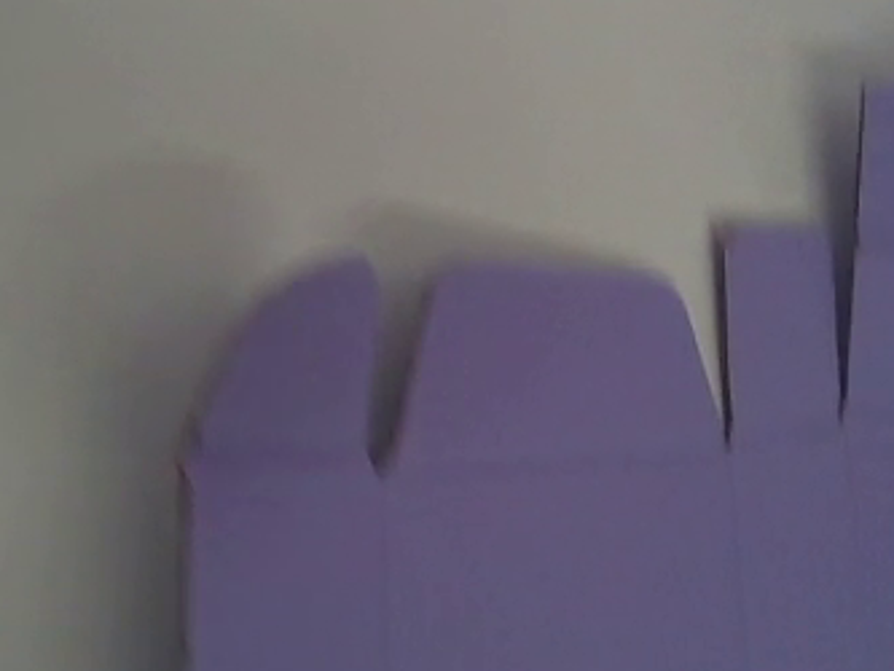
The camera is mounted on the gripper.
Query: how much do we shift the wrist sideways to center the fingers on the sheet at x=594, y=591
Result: 4.3 centimeters to the right
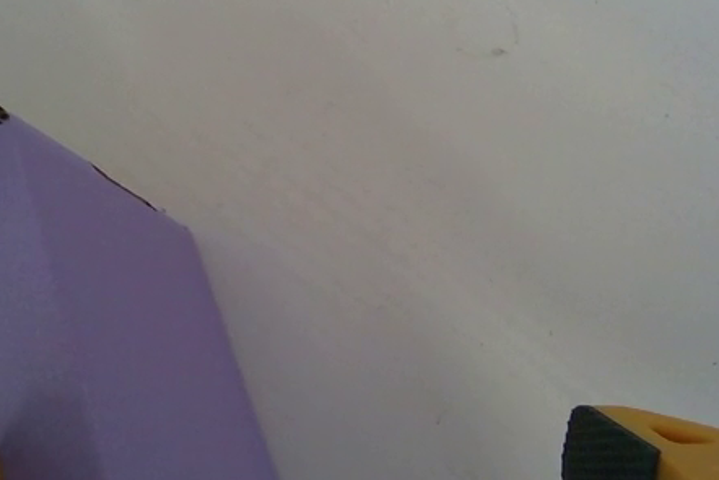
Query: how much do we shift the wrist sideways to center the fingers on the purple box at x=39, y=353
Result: 3.9 centimeters to the left
